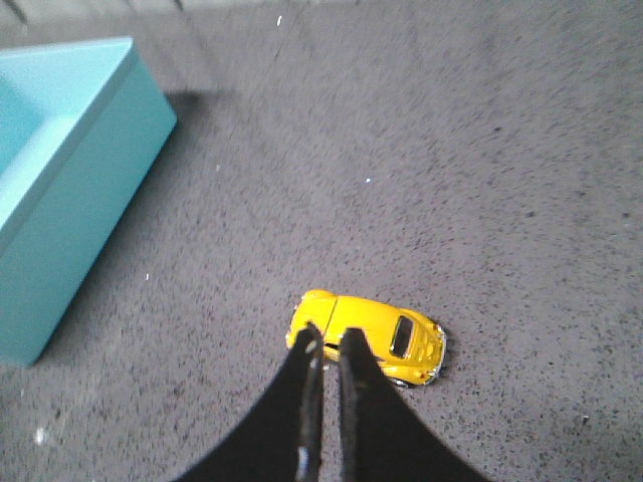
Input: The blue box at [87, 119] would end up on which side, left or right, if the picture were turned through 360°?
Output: Left.
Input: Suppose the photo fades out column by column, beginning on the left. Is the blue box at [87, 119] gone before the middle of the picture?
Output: Yes.
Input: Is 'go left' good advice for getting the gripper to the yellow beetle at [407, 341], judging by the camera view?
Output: No.
